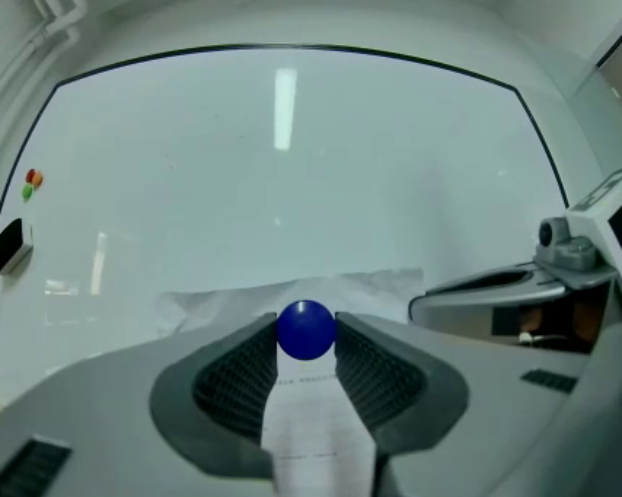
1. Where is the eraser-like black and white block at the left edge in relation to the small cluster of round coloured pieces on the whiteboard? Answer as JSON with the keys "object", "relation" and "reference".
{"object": "black and white block", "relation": "below", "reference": "cluster of round coloured pieces"}
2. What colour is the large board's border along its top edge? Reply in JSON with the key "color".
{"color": "black"}
3. Please determine whether the blue magnet at x=305, y=330 is closer to the camera than pixel x=257, y=185.
yes
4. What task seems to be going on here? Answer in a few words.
Placing or removing a whiteboard magnet
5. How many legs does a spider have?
A spider has eight legs.
